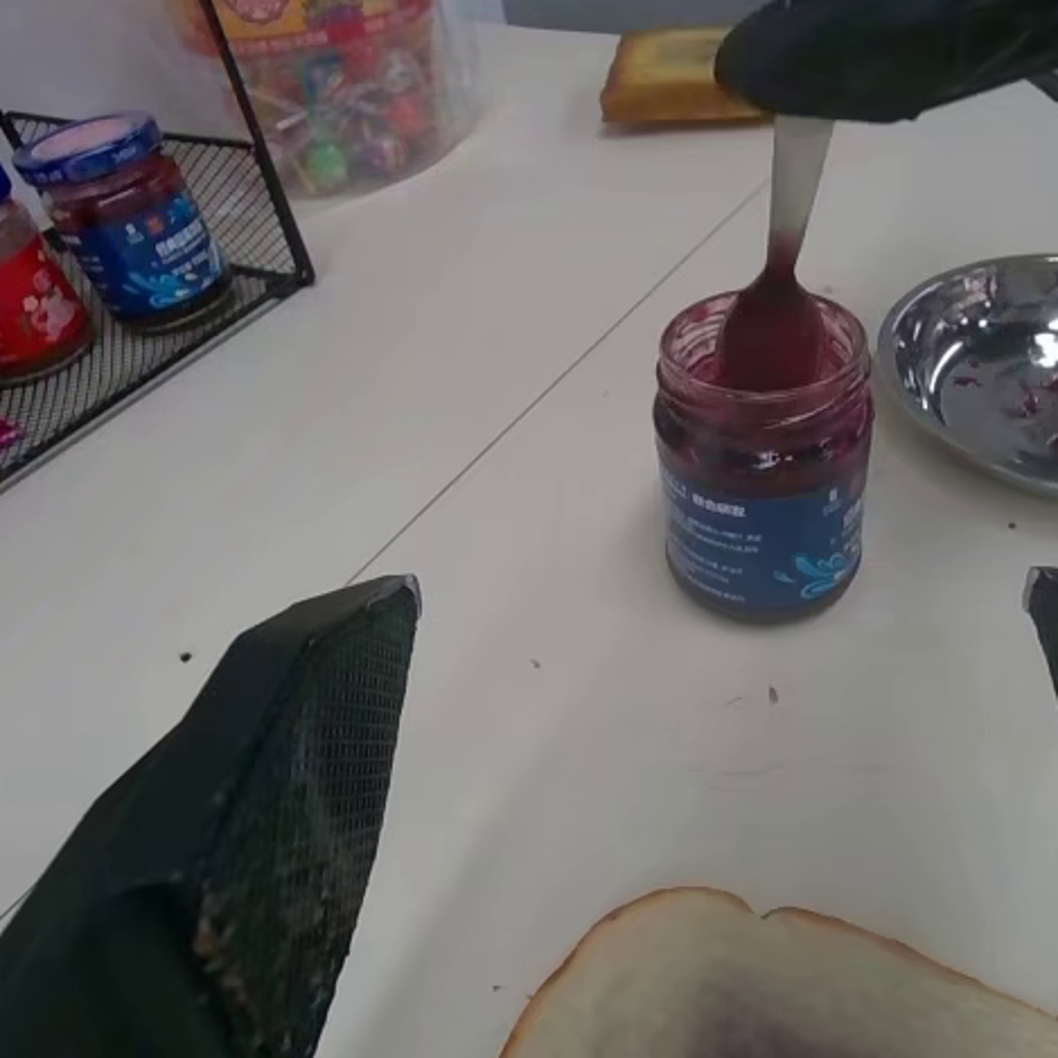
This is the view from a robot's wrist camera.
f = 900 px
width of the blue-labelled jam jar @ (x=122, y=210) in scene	56 millimetres.
